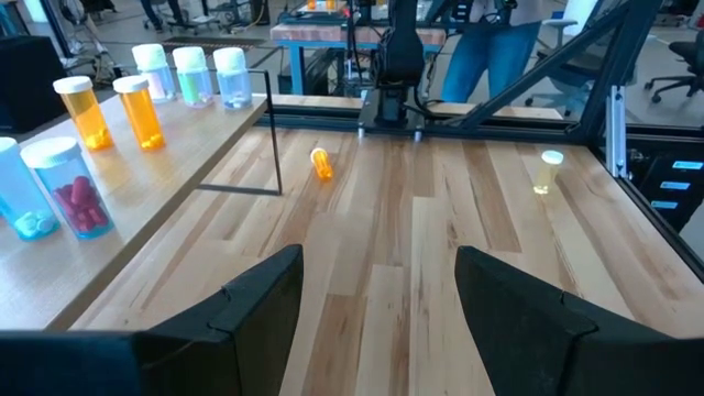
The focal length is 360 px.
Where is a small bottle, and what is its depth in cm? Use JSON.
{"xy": [72, 87], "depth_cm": 30.2}
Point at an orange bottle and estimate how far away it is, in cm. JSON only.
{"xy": [319, 154], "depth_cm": 58.5}
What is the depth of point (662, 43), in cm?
414.6
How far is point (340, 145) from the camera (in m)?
0.663
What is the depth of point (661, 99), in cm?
303.8
